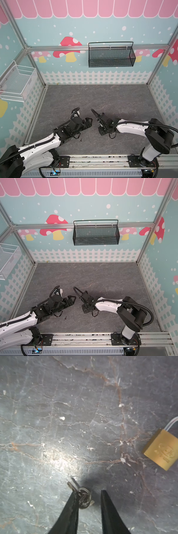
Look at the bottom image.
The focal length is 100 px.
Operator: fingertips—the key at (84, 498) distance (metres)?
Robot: 0.015 m
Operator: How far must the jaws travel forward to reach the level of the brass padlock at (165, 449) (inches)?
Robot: 0.3 in
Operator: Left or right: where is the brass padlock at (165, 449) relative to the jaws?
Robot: right
